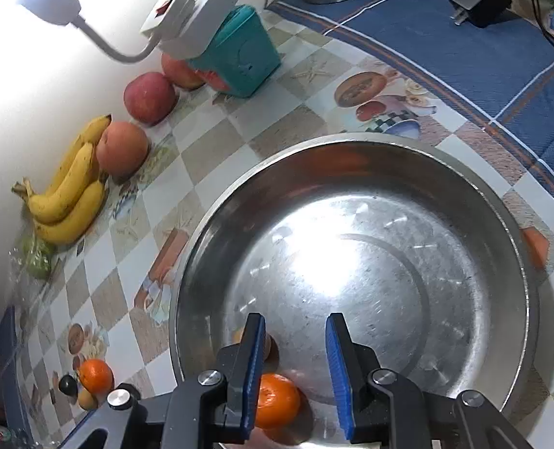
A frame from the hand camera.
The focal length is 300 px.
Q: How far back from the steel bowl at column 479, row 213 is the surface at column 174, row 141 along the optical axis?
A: Behind the steel bowl at column 479, row 213, at a greater camera distance, sits the surface at column 174, row 141, by 19.5cm.
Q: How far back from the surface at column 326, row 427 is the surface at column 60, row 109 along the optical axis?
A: Behind the surface at column 326, row 427, at a greater camera distance, sits the surface at column 60, row 109, by 20.1cm.
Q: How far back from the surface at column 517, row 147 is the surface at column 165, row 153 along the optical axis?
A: Behind the surface at column 517, row 147, at a greater camera distance, sits the surface at column 165, row 153, by 17.6cm.
